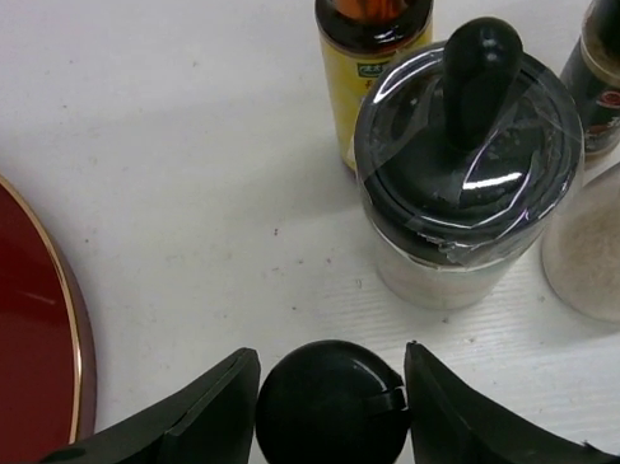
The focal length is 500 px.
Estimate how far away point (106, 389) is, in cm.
24.6
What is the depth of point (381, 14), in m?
0.143
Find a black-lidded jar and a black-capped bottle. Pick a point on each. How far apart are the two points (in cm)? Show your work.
Black-lidded jar: pixel (467, 141), depth ≈ 12.8 cm
Black-capped bottle: pixel (372, 22), depth ≈ 14.6 cm
Offset across the image ≈ 4.7 cm
Depth offset = 14.6 - 12.8 = 1.8 cm
Distance = √(offset across the image² + depth offset²) = √(4.7² + 1.8²) = 5.0 cm
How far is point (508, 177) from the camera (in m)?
0.131
